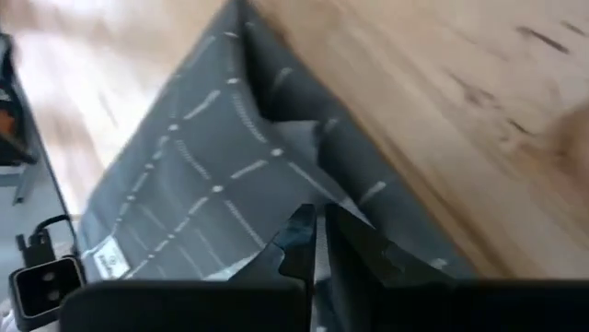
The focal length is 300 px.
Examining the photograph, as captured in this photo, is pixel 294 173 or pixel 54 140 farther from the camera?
pixel 54 140

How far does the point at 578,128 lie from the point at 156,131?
0.190 meters

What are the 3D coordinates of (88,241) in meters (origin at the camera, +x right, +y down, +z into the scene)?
(-0.163, 0.061, 0.235)

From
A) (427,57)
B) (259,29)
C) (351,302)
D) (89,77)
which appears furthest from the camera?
(89,77)

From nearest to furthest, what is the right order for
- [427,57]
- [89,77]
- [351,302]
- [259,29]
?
1. [351,302]
2. [427,57]
3. [259,29]
4. [89,77]

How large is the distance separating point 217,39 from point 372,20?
0.076m

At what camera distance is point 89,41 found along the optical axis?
0.824 ft

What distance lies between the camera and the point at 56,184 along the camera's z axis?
32.0 centimetres

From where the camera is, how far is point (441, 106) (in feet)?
0.340

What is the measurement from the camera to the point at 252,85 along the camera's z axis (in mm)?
142

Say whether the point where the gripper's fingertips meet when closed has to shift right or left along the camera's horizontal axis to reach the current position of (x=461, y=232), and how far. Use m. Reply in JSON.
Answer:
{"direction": "right", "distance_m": 0.048}

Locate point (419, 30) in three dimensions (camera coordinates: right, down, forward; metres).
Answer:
(0.045, -0.048, 0.106)

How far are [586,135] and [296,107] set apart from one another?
0.096 meters

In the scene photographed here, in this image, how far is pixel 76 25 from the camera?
26.2cm

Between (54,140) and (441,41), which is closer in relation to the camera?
(441,41)

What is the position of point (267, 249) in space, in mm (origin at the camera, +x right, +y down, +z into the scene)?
(-6, 19, 67)

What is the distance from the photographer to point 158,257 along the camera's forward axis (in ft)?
0.615

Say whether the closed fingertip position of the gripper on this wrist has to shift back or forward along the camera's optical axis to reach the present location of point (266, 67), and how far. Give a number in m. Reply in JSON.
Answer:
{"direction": "forward", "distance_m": 0.028}

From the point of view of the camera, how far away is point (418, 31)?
0.106 meters

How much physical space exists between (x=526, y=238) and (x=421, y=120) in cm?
5.0

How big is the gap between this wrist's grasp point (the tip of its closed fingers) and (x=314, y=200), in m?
0.011

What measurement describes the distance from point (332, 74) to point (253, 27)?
0.153ft

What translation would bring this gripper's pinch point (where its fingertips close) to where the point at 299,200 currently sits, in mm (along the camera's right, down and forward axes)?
(-8, -4, 14)

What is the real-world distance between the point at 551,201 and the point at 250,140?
110 millimetres

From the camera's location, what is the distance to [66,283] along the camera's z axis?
0.863 feet

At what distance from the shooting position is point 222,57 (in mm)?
144

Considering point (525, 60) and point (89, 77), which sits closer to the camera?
point (525, 60)
